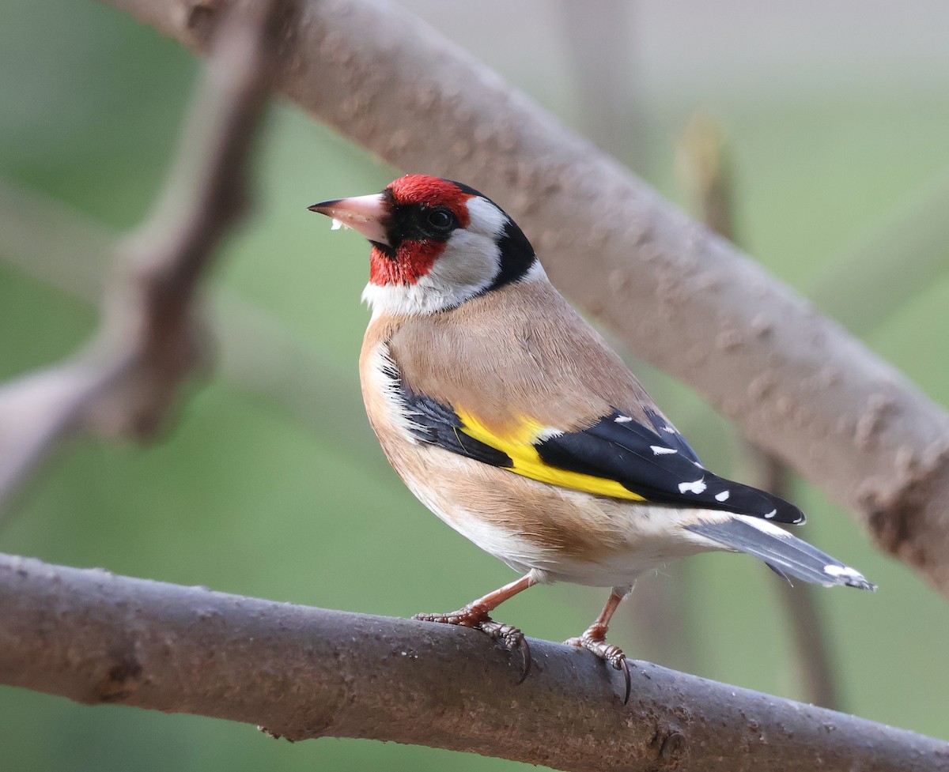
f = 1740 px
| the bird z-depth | 12 in |
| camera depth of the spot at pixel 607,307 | 15 in |
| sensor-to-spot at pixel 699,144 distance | 16 in |
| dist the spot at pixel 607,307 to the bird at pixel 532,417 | 3 in |
